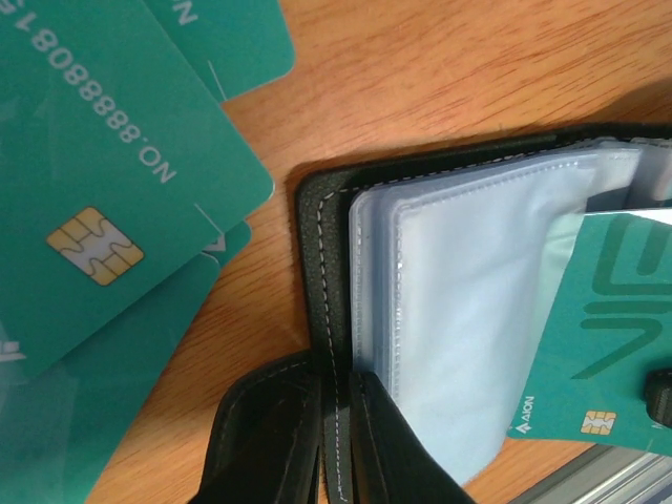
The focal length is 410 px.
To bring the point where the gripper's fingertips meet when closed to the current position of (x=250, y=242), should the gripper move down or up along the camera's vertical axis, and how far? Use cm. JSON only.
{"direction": "up", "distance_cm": 3.5}

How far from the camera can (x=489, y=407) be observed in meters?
0.110

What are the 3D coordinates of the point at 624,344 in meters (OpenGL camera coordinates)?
(0.078, -0.026, -0.109)

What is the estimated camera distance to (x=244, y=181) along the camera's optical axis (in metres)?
0.065

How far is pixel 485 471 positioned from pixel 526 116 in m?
0.133

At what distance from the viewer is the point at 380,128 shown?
0.246 feet

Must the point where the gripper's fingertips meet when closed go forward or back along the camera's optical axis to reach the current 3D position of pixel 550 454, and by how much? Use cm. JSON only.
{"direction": "forward", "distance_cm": 7.4}

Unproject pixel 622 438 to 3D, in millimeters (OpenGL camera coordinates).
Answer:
(91, -59, -128)

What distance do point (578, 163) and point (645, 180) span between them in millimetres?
19

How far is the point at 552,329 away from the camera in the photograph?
4.21 inches

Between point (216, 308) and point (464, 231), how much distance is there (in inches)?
1.94

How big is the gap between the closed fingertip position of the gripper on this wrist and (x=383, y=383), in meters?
0.012

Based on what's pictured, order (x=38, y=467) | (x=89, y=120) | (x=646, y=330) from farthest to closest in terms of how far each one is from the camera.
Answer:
(x=646, y=330)
(x=38, y=467)
(x=89, y=120)

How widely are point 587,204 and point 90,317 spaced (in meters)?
0.099

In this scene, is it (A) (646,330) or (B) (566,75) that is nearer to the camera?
(B) (566,75)

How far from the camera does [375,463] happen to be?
0.059 meters

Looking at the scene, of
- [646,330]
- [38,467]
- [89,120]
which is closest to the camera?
[89,120]

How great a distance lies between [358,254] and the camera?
78 millimetres

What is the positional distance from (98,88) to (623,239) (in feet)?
0.346

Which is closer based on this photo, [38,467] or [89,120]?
[89,120]

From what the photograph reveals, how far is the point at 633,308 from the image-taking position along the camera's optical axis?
0.102m

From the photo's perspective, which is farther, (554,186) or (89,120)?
(554,186)

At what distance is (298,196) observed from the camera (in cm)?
7.3

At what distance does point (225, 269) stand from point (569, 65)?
0.081 m

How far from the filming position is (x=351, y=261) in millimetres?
79

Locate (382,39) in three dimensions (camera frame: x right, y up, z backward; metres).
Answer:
(0.008, 0.035, -0.068)

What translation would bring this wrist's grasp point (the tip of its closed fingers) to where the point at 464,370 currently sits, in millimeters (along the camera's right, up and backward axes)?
(31, 5, -2)
